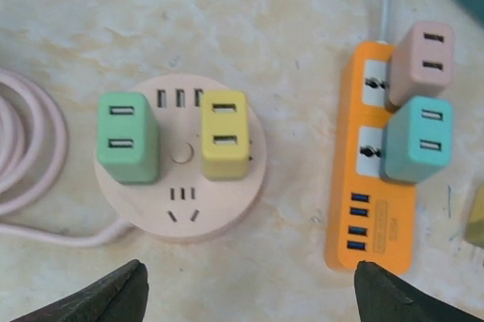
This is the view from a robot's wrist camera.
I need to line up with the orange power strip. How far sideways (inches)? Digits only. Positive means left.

-2.8

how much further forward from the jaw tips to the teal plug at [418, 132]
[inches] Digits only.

3.8

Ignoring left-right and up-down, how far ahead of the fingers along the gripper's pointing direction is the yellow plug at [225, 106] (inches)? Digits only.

4.1

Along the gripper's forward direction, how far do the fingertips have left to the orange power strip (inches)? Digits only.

3.6

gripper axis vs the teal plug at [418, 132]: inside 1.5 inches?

no

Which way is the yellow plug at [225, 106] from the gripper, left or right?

left

